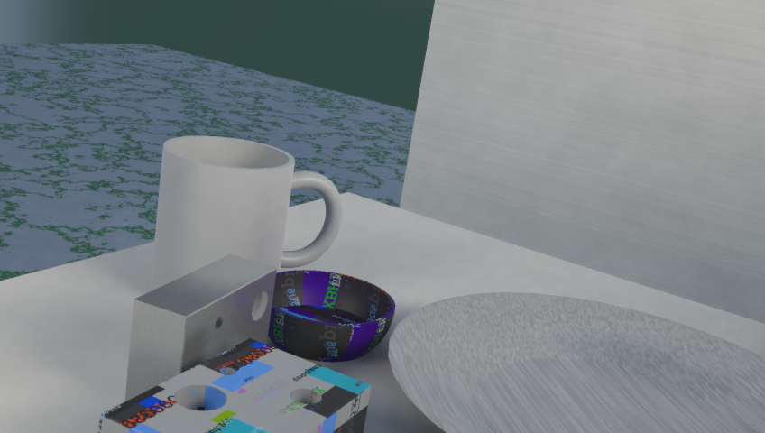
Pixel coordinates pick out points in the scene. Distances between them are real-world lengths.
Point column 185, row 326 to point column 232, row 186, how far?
Approx. 0.118 m.
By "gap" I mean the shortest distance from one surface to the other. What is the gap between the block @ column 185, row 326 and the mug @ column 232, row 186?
Approx. 0.037 m.
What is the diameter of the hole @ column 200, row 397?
Approx. 0.019 m.
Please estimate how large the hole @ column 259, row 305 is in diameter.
Approx. 0.015 m.
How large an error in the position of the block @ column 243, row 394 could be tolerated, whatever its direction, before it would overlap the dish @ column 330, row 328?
Approx. 0.048 m.
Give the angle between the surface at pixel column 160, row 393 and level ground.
Approx. 0 deg.
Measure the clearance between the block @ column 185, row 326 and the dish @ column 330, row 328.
Approx. 0.009 m.
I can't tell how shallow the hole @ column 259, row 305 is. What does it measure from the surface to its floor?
Approx. 0.003 m.
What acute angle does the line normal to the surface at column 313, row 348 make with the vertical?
Approx. 64 deg.
